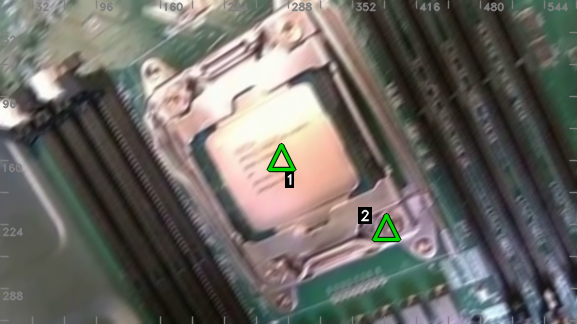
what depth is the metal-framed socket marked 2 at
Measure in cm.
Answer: About 17.3 cm
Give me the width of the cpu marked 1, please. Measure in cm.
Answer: About 4.3 cm
